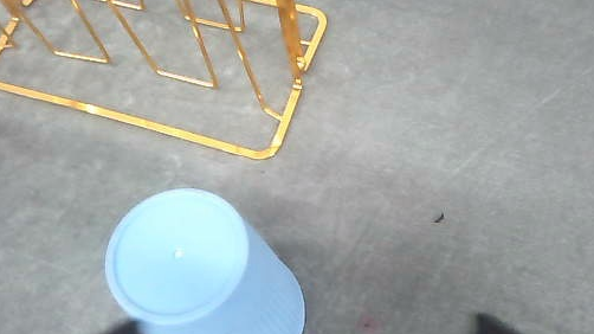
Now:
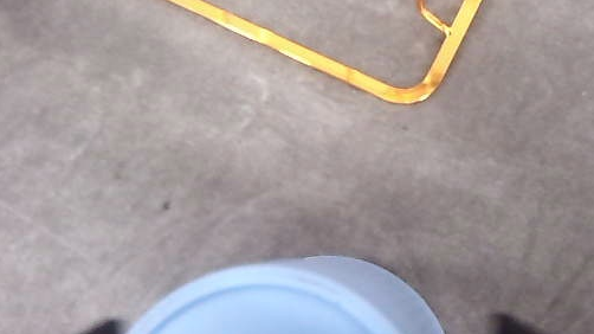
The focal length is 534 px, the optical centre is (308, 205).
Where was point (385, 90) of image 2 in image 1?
[249, 153]
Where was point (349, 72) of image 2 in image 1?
[228, 146]
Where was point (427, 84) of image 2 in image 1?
[273, 147]
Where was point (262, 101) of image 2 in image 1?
[177, 168]
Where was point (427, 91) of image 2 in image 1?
[273, 151]
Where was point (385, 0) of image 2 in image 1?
[244, 107]
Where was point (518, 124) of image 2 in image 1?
[324, 162]
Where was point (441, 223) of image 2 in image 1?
[288, 219]
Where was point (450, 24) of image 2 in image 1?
[281, 115]
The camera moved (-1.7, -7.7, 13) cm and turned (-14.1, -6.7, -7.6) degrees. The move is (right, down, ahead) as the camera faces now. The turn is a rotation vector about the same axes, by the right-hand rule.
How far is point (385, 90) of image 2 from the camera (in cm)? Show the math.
Match in image 1: (249, 153)
Lens distortion: small
With the camera's turn undone = (249, 153) rotated by (14.1, 6.7, 7.6) degrees = (327, 11)
Shift in y = 11 - 90 = -79 px
Pixels from centre = 11 - 205 = -194 px
Depth = (focal length × move down - pixels from centre × move ahead) / shift = (534 × (-7.7) - (-194) × 13) / (-79) = (-4111.8 - (-2522)) / (-79) = -1589.8 / (-79) = 20.1 cm
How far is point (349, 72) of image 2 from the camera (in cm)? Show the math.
Match in image 1: (228, 146)
Lens distortion: small
With the camera's turn undone = (228, 146) rotated by (14.1, 6.7, 7.6) degrees = (306, 1)
Shift in y = 1 - 72 = -71 px
Pixels from centre = 1 - 205 = -204 px
Depth = (focal length × move down - pixels from centre × move ahead) / shift = (534 × (-7.7) - (-204) × 13) / (-71) = (-4111.8 - (-2652)) / (-71) = -1459.8 / (-71) = 20.6 cm
